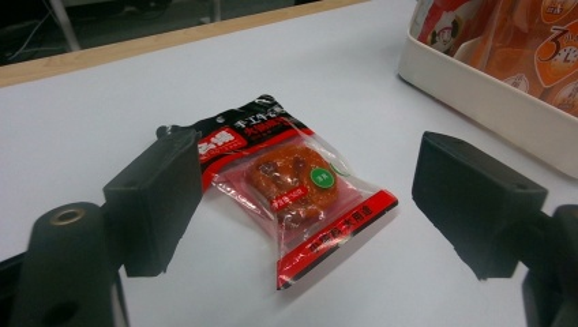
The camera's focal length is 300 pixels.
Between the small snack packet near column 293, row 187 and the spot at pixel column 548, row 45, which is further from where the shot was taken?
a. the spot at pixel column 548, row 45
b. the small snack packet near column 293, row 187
a. the spot at pixel column 548, row 45
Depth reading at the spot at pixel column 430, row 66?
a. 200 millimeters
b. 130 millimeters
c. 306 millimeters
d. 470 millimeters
c. 306 millimeters
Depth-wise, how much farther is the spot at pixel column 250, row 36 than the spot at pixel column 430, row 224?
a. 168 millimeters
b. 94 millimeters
a. 168 millimeters
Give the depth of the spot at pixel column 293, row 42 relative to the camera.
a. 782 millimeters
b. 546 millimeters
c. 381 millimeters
c. 381 millimeters
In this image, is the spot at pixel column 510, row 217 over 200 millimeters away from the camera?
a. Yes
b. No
b. No
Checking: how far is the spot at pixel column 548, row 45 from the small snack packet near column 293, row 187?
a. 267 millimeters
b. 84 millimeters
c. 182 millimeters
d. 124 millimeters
a. 267 millimeters
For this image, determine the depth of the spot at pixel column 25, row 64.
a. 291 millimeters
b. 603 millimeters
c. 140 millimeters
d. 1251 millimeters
a. 291 millimeters
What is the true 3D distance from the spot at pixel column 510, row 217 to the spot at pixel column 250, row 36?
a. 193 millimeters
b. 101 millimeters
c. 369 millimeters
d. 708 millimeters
c. 369 millimeters
